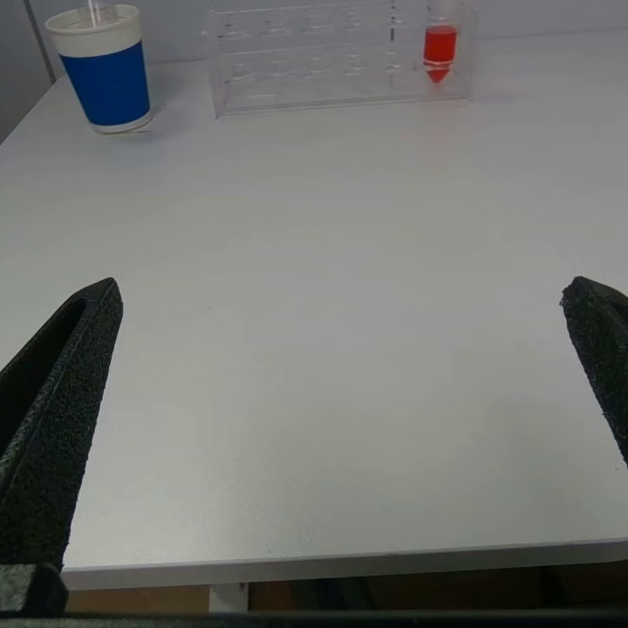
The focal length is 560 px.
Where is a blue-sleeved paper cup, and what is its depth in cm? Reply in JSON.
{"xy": [94, 31], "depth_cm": 45.5}
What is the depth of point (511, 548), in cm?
21.0
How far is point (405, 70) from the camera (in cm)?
53.1
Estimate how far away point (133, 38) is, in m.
0.477
